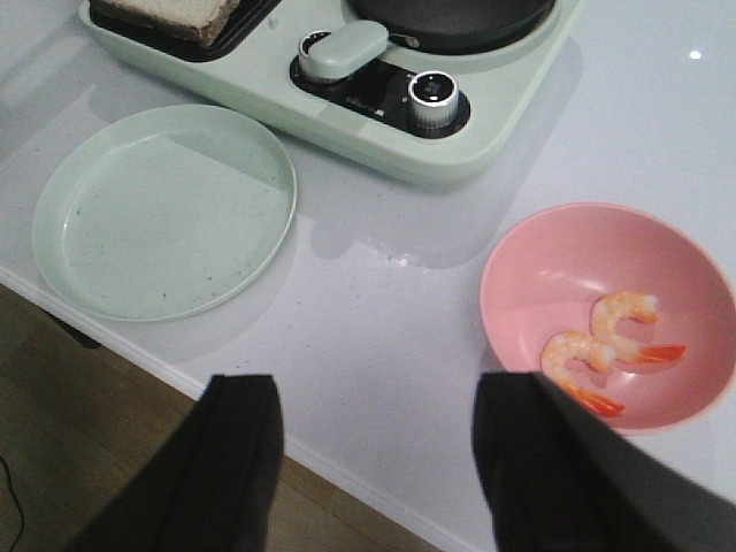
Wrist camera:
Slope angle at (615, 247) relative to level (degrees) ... 64 deg
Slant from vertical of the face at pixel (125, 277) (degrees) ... 88 deg
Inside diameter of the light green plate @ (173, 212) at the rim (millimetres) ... 176 millimetres
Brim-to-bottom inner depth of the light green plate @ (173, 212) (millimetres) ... 16 millimetres
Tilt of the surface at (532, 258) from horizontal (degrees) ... 61 deg
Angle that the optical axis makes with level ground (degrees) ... 62 deg
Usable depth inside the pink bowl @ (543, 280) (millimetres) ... 50 millimetres
